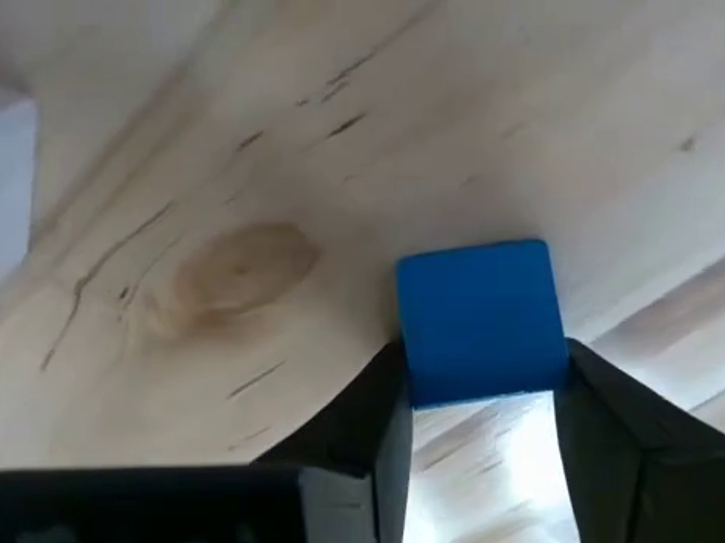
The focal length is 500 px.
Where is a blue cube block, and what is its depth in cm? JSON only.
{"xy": [477, 300], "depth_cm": 9.5}
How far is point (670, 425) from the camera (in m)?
0.068
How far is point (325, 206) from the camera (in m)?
0.086
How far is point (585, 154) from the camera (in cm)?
8.7
